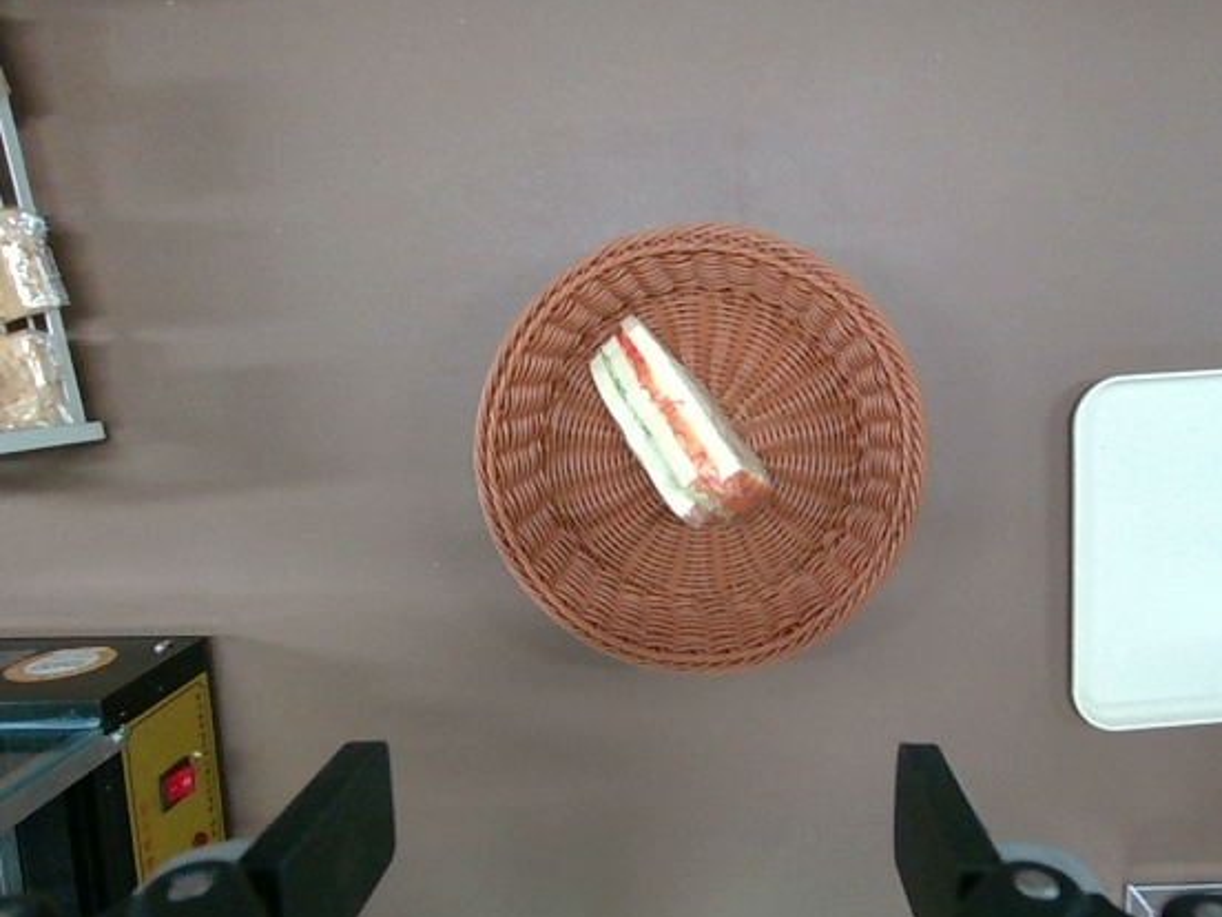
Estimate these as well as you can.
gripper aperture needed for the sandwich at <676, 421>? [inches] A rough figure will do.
About 2 in.

